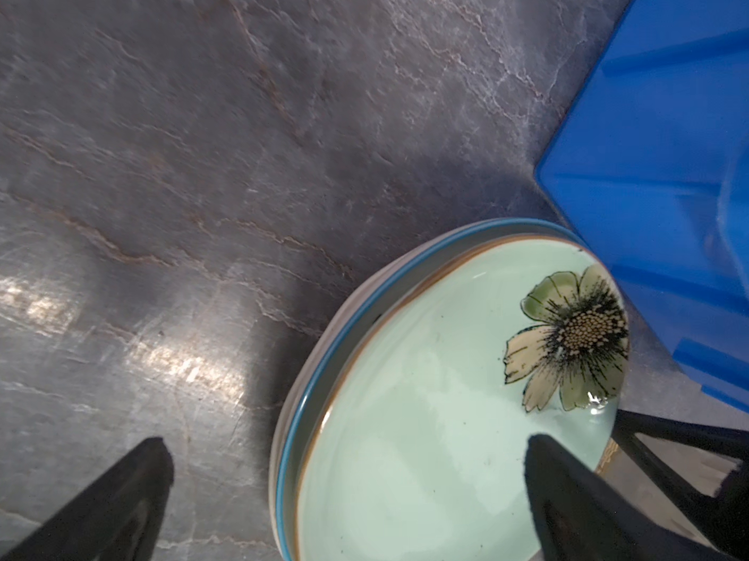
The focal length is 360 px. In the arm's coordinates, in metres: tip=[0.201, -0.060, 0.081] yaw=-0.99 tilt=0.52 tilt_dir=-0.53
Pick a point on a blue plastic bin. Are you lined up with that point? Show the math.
Blue plastic bin: at (692, 164)
Where the gripper would land: (260, 341)
Gap right in the image ≈ 0.154 m
Gap up in the image ≈ 0.070 m
Image right, in the arm's axes = (cos(yaw), sin(yaw)) = (cos(-0.99), sin(-0.99)) = (0.549, -0.836)
Image up, in the arm's axes = (-sin(yaw), cos(yaw)) = (0.836, 0.549)
Move = gap right · image right + gap up · image up = 0.154 · (0.549, -0.836) + 0.070 · (0.836, 0.549) = (0.143, -0.090) m
Goal = tip + move = (0.201, -0.060) + (0.143, -0.090) = (0.344, -0.150) m
Length of the move = √(0.143² + (-0.090)²) = 0.169 m
Lined up (within 0.02 m)? 0.169 ≥ 0.02, so no
